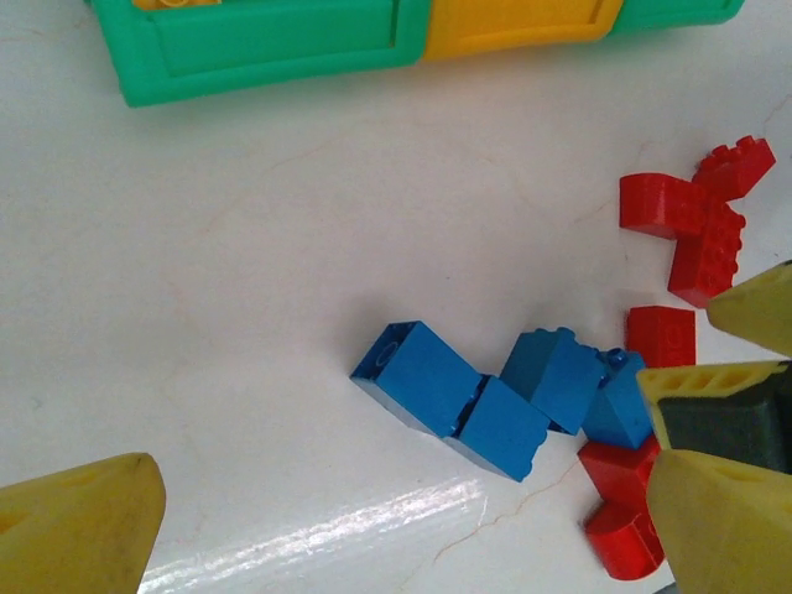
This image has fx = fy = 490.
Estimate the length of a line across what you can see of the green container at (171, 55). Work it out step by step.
Physical size: about 11.8 cm
Opposite edges: (110, 53), (422, 53)
Size in pixels = 422 - 110 = 312 px
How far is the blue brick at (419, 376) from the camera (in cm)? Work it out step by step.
Physical size: about 4.7 cm
Opposite edges: (375, 343), (462, 409)
Size in pixels = sqrt((462 - 375)^2 + (409 - 343)^2) = 109 px
Distance from the camera = focal length * physical size / size in pixels = 490 * 4.7 / 109 = 21.1 cm
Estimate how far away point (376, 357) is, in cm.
21.1
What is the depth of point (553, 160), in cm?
27.7
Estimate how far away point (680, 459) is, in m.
0.085
